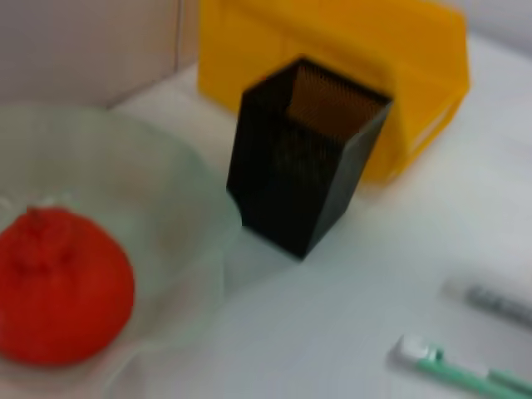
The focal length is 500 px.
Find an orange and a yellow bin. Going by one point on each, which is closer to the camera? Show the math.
Orange: at (56, 286), depth ≈ 24.7 cm
Yellow bin: at (365, 66), depth ≈ 34.8 cm
Compare the depths: 24.7 < 34.8
Closer to the camera: orange
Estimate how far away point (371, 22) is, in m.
0.465
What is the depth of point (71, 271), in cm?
25.3
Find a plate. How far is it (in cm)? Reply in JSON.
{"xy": [166, 199], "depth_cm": 33.9}
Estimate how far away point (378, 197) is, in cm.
41.8
